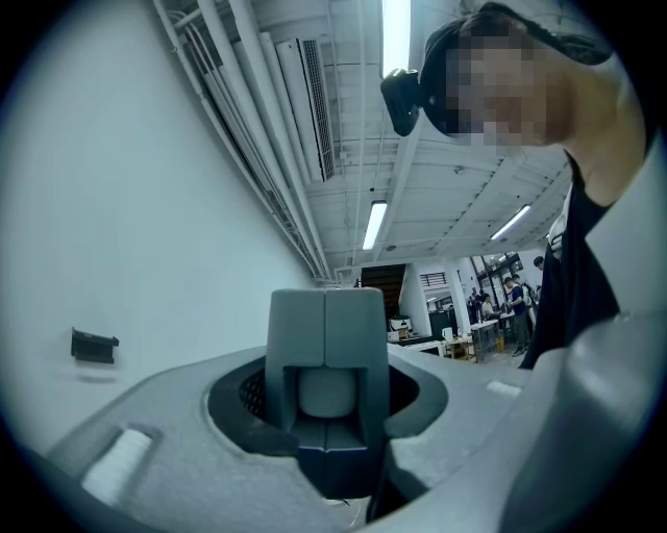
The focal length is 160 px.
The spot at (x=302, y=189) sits 1.567 m from the camera.
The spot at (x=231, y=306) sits 1.093 m from the camera.
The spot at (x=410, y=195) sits 2.106 m from the camera.
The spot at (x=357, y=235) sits 3.064 m from the camera.
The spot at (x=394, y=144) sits 1.389 m from the camera.
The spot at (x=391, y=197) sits 1.952 m from the camera.
